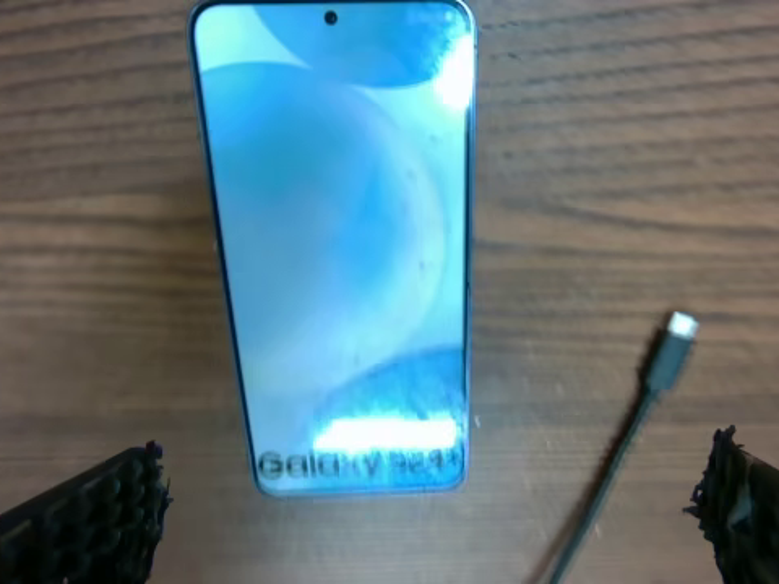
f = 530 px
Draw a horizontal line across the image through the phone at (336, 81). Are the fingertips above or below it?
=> below
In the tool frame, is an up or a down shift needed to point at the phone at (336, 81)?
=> up
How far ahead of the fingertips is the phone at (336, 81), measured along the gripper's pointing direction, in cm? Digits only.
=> 8.1
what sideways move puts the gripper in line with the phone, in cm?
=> left by 2.1
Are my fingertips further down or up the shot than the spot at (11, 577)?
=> up
